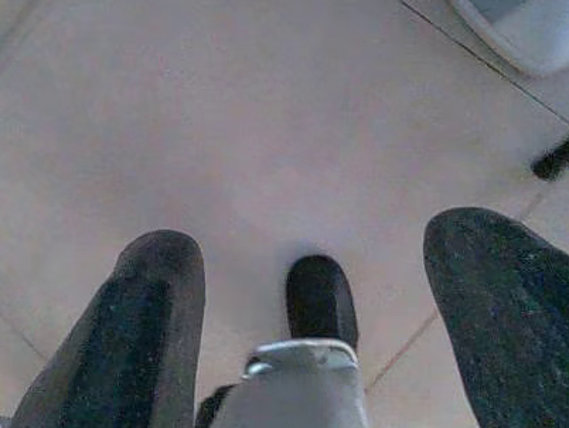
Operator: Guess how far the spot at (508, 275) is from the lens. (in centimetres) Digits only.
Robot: 7.8
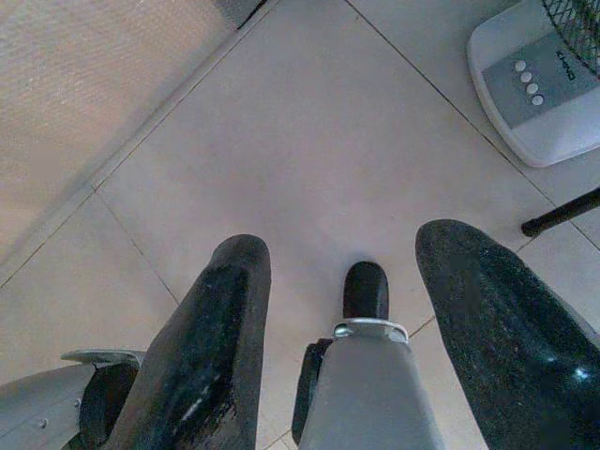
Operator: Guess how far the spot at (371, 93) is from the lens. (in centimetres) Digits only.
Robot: 62.6
